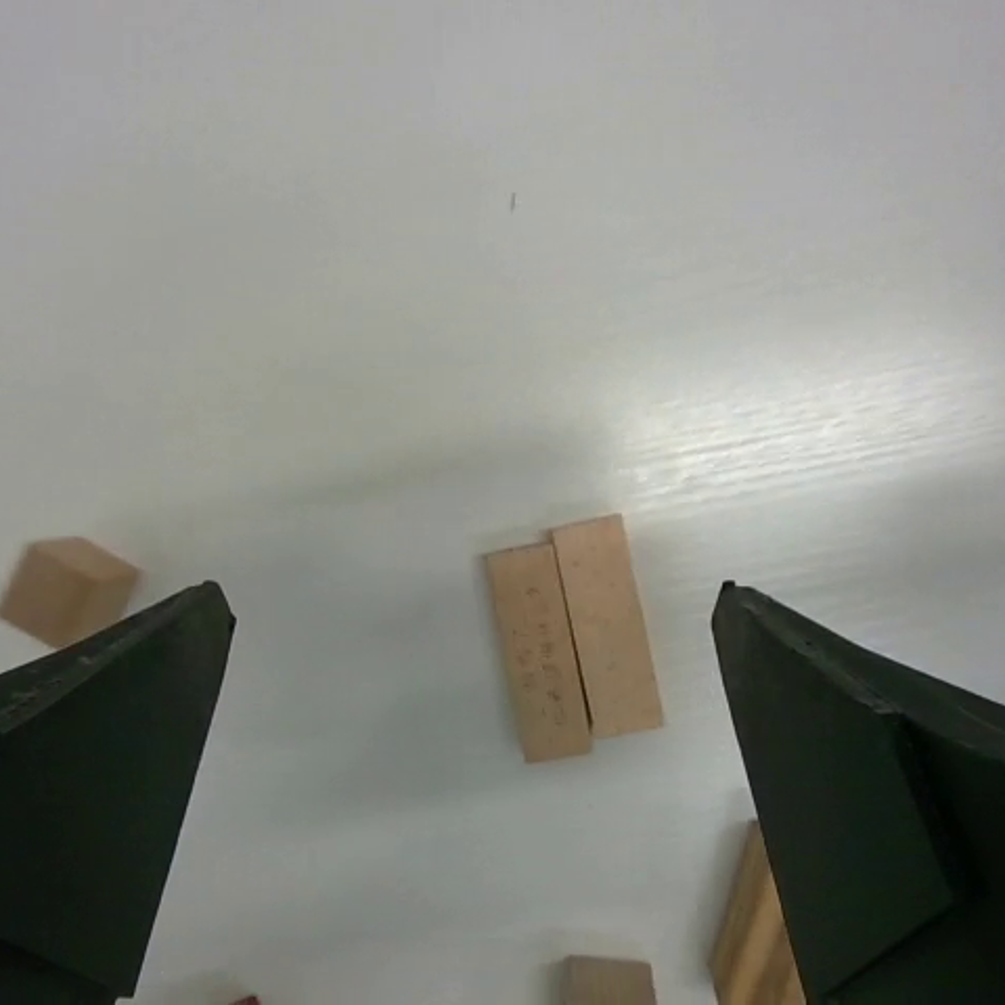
[request] From the camera's view, which of the two is not the leftmost: the small tan wood block at (522, 574) or the tan cube at (70, 587)?
[reply] the small tan wood block
[request] Facing the camera, which way do I nudge the tan cube at (70, 587) so it gets nearer the small tan wood block at (522, 574), my left or right?
[reply] left
